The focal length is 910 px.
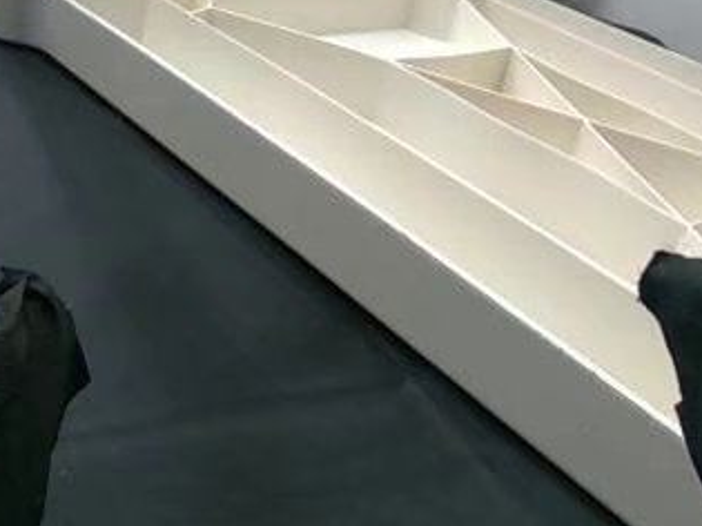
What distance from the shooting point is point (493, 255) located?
0.28m

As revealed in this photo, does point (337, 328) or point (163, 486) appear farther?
point (337, 328)

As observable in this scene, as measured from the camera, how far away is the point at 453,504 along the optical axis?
0.23 m

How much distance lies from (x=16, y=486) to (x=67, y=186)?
25.0 centimetres

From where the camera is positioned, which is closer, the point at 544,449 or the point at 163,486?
the point at 163,486

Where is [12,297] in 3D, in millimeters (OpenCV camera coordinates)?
(-33, 3, 86)

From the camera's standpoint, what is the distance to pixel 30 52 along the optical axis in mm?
415

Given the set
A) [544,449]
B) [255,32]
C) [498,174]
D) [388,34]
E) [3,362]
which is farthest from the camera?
[388,34]

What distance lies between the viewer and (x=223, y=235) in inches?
12.28

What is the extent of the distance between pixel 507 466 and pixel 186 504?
3.45 inches

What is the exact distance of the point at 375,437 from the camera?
0.792ft

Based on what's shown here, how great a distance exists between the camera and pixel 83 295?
0.26m

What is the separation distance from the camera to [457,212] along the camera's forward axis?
0.946ft

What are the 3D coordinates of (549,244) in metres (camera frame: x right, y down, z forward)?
(0.059, -0.006, 0.269)

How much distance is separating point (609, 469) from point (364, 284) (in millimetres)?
94

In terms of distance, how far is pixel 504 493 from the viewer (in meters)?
0.23

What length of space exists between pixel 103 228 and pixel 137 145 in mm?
68
